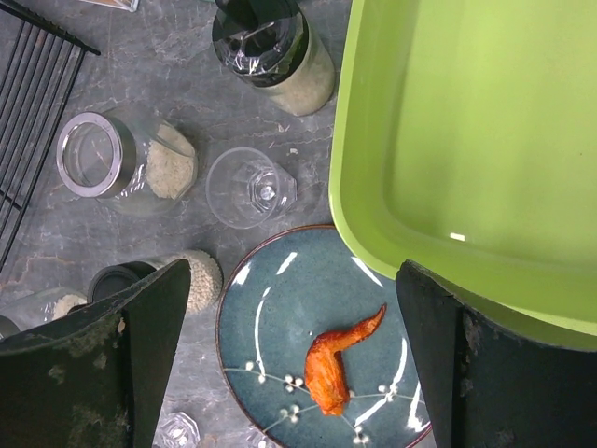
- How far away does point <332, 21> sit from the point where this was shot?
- 32.7 centimeters
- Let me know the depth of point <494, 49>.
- 28.7 centimeters
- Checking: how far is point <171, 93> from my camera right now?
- 38.2 centimeters
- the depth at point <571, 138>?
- 27.4 centimeters
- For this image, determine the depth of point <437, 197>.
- 30.4 centimeters
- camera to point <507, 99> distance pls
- 28.6 centimeters
